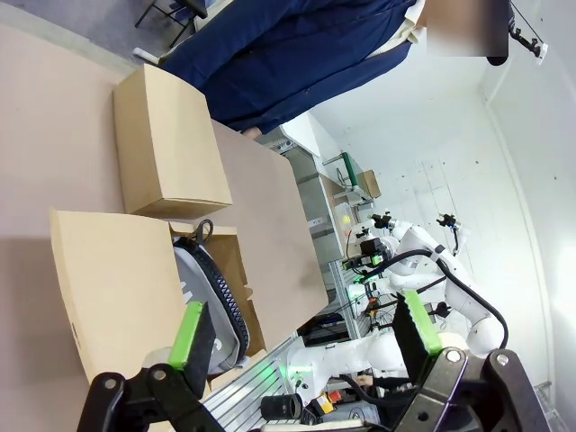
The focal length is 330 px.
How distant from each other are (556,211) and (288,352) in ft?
9.334

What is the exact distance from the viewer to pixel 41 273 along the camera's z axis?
30.9 centimetres

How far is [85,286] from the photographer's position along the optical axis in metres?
0.261

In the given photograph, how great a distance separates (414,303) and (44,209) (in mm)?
421

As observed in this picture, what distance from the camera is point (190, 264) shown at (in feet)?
1.473

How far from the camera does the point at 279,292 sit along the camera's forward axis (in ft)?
2.853

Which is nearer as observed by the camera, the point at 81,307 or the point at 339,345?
the point at 81,307

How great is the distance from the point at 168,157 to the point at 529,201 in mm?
3526

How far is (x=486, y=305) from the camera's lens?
82.8 cm

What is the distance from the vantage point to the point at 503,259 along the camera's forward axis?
2.827 metres

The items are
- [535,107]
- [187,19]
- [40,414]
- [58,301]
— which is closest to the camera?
[40,414]

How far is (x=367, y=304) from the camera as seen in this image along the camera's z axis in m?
2.088

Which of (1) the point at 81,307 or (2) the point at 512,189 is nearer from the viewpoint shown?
(1) the point at 81,307

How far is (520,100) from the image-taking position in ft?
8.100

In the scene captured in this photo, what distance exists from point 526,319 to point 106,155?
368.0 centimetres

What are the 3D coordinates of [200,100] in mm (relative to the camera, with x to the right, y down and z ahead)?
(-170, -233, 589)

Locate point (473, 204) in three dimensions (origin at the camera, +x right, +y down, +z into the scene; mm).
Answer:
(1934, -167, 3025)

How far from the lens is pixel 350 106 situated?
3180 millimetres

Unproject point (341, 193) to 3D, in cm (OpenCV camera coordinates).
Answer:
(40.2, -20.9, 243.3)

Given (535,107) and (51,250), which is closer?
(51,250)

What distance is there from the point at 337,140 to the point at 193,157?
11.056 feet

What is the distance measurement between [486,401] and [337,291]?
6.601ft

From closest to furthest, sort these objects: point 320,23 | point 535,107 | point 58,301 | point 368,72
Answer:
point 58,301
point 320,23
point 368,72
point 535,107
